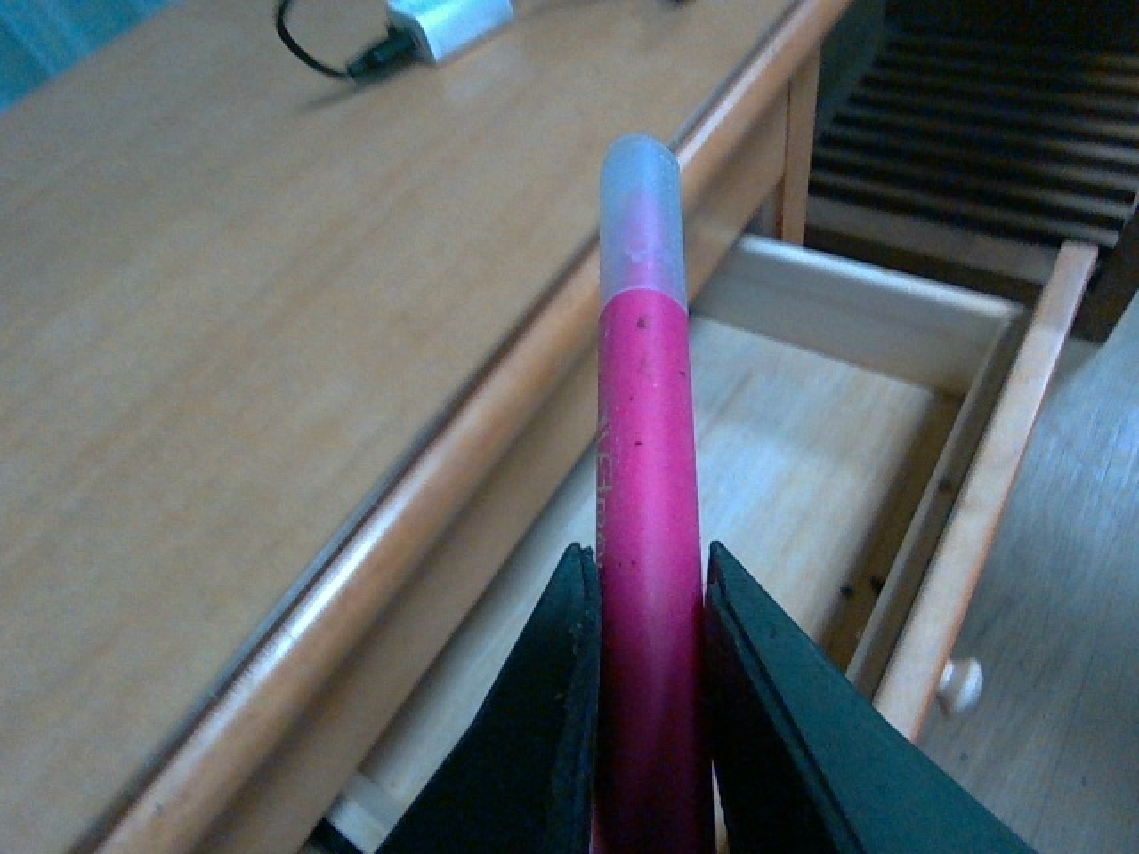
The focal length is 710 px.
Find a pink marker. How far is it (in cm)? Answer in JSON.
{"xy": [654, 769], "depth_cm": 8.1}
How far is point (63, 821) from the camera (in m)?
0.161
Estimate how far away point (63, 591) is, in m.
0.196
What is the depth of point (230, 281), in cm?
26.7
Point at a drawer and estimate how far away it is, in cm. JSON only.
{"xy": [867, 395], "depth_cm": 41.6}
